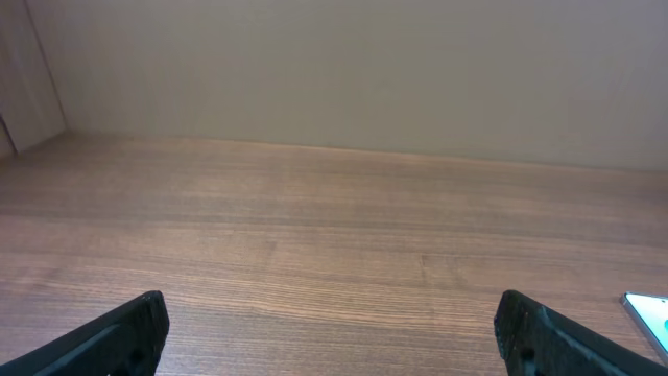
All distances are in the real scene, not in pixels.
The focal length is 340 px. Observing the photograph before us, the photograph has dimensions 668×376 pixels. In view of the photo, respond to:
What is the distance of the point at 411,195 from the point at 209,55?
40.8 cm

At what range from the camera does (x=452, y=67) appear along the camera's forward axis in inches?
21.73

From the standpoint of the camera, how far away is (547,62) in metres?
0.54

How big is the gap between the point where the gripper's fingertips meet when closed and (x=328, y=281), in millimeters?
254

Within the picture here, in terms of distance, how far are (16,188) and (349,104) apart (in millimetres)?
504

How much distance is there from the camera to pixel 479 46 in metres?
0.53

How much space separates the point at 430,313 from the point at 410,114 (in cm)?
37.8

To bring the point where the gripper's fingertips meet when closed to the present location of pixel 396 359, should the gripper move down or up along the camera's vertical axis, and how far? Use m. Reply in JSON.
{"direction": "down", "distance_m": 0.104}

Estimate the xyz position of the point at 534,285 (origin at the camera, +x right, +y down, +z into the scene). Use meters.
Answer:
(0.208, 0.101, 0.350)

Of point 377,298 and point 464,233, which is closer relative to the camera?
point 377,298

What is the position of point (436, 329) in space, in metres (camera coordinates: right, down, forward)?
(0.090, 0.124, 0.298)

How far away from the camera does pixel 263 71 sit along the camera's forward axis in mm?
577

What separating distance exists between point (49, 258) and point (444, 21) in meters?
0.59

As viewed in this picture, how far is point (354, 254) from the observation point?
1.247 feet

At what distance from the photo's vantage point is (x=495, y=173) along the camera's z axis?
22.58 inches

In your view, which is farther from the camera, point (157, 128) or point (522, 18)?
point (157, 128)

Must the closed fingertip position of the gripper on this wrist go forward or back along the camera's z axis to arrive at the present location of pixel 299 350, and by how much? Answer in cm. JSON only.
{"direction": "forward", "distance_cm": 17.8}

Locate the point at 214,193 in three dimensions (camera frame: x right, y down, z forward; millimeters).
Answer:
(-169, 7, 476)

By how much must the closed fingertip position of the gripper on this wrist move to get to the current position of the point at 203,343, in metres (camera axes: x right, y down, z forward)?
(-0.107, 0.092, 0.179)

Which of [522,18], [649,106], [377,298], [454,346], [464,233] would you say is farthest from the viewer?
[649,106]

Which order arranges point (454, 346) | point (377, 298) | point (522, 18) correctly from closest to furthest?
point (454, 346) → point (377, 298) → point (522, 18)

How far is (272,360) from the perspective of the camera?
26.5 centimetres

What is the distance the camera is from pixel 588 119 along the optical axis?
0.58 metres

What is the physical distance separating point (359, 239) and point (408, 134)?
284mm

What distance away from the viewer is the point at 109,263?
34.6cm

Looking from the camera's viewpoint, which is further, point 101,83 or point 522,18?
point 101,83

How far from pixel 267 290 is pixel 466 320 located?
0.613 feet
